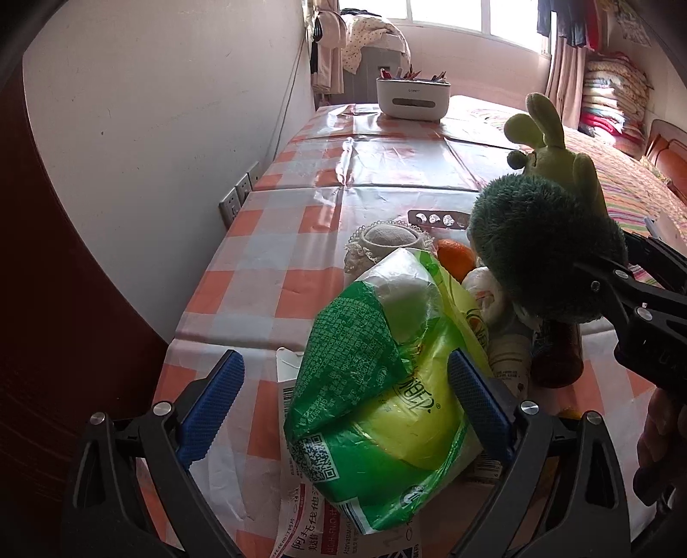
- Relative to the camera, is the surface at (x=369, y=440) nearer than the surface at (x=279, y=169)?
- yep
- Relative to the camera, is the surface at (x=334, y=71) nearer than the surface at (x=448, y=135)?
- nope
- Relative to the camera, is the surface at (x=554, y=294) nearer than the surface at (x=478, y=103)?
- yep
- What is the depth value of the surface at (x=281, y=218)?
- 31.0 centimeters
